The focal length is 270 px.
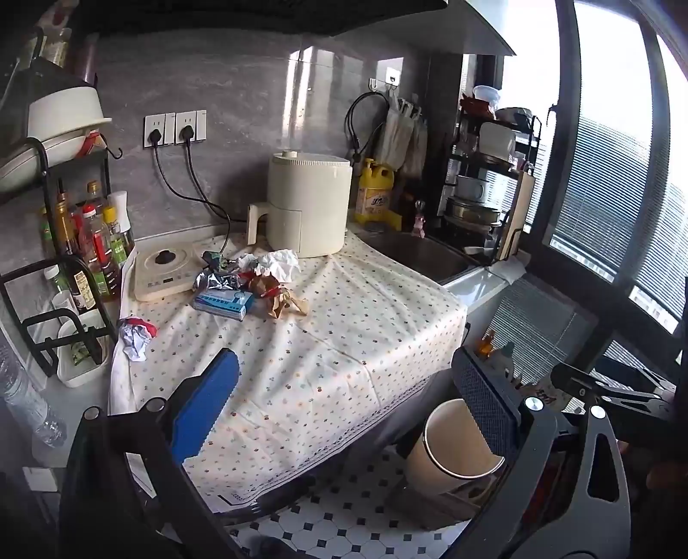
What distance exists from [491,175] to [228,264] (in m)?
1.04

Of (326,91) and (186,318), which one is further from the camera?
(326,91)

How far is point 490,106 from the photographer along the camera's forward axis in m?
0.69

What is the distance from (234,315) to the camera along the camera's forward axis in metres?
0.45

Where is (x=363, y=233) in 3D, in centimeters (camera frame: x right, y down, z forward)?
(6.7, -14.4, 89.8)

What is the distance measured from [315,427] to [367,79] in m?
1.02

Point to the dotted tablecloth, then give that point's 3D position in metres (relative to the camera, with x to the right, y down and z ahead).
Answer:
(327,345), at (-0.028, 0.117, 0.438)

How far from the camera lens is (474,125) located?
830mm

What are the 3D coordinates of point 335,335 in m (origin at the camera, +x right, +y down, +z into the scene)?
(-0.015, 0.104, 0.459)

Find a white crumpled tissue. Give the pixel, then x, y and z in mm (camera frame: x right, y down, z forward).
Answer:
[279, 263], at (-138, -26, 557)

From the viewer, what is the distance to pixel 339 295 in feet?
1.86

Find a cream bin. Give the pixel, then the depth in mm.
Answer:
(448, 448), 647 mm

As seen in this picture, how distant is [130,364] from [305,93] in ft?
2.72

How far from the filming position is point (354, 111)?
79.0cm

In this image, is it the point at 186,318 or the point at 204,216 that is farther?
the point at 204,216

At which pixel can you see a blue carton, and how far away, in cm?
(222, 301), 46.1 cm

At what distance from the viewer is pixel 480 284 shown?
695mm

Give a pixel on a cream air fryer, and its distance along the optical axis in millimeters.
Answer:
[307,204], 608 millimeters

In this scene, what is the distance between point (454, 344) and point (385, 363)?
261 millimetres

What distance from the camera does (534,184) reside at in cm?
73.6

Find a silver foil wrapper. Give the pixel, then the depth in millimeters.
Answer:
(215, 281), 481 millimeters

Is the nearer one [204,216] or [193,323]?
[193,323]

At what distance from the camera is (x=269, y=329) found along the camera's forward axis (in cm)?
44.5
